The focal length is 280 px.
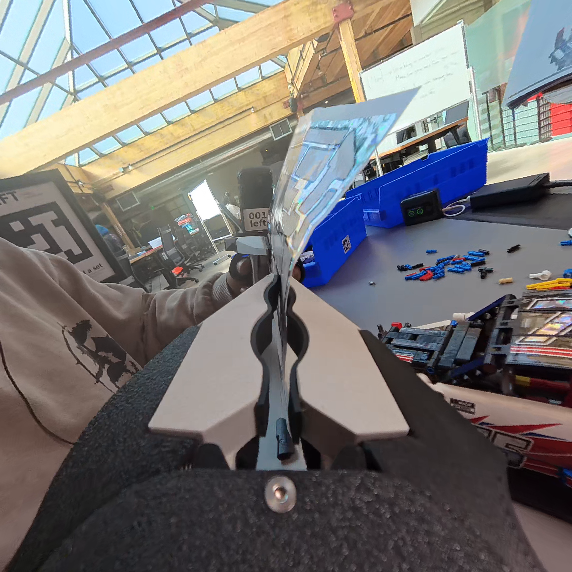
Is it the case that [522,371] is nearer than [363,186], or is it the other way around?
[522,371]

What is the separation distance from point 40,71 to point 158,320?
6.958 meters

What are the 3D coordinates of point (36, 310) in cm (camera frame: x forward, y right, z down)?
(34.0, -31.5, 3.2)

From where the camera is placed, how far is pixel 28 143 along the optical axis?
4567 millimetres

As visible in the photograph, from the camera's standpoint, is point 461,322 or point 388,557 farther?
point 461,322

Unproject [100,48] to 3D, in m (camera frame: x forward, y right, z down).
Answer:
(4.461, -2.884, -3.669)

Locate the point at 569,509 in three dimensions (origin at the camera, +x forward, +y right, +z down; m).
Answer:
(0.125, 0.133, 0.106)

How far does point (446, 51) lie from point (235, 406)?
3.581 meters

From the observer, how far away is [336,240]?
1.835ft

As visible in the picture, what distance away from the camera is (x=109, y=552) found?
0.131ft

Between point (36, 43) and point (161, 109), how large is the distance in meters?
2.180

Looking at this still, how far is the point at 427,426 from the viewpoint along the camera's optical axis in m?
0.064

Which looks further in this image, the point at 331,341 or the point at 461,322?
the point at 461,322

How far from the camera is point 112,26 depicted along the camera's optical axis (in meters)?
4.977

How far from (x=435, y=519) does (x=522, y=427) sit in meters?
0.131

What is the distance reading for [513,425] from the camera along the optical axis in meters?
0.136

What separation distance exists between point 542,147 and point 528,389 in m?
5.291

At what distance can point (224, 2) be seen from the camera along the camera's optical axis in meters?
5.285

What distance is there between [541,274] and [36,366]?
1.738ft

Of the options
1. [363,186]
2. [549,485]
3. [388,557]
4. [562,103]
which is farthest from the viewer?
[363,186]

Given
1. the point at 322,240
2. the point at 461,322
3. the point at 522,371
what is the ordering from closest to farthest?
1. the point at 522,371
2. the point at 461,322
3. the point at 322,240

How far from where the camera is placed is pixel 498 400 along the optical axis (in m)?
0.143

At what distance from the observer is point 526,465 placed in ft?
0.453
